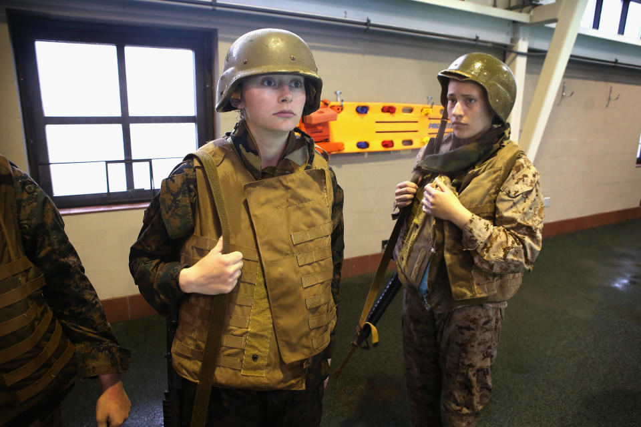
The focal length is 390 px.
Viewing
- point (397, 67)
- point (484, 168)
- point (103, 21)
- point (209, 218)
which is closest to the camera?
point (209, 218)

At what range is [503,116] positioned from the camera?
1.34 m

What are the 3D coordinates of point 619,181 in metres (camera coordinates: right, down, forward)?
(4.23, -0.46, 5.54)

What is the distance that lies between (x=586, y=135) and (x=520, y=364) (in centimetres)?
381

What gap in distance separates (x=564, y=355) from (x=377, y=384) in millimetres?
1273

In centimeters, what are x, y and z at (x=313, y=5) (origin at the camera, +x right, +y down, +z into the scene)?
(-5, -149, 280)

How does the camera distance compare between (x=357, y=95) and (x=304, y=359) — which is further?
(x=357, y=95)

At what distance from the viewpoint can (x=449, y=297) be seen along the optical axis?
4.47 ft

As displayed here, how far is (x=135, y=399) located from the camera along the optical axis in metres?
2.01

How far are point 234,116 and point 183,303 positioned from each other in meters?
2.02

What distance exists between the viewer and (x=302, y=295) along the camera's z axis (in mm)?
1024

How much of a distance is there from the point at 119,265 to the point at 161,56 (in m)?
1.45

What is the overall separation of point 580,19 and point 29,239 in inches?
167

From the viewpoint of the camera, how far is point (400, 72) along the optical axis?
134 inches

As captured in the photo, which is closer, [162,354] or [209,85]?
[162,354]

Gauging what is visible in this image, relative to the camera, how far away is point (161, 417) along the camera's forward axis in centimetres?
190

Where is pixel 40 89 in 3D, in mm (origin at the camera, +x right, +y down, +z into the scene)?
(-1706, -758, 2393)

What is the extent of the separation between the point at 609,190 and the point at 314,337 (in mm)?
6020

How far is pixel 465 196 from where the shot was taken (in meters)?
1.30

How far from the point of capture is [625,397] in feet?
6.93

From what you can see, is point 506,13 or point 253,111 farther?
point 506,13

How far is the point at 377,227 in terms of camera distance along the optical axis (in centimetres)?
362

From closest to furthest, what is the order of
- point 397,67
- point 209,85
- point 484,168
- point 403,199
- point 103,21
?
point 484,168 < point 403,199 < point 103,21 < point 209,85 < point 397,67
